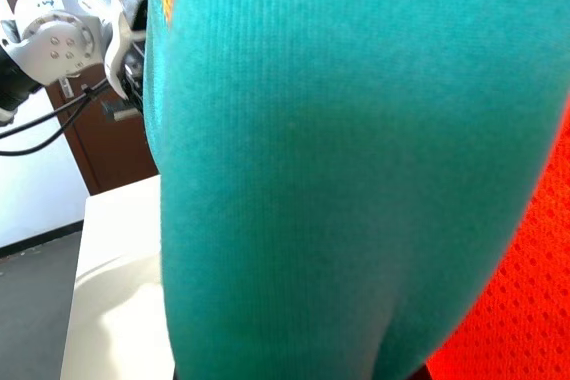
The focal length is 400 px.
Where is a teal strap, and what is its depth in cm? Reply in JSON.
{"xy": [270, 213], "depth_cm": 5.2}
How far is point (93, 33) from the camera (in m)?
0.31
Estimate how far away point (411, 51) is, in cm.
5.0
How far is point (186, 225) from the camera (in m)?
0.06
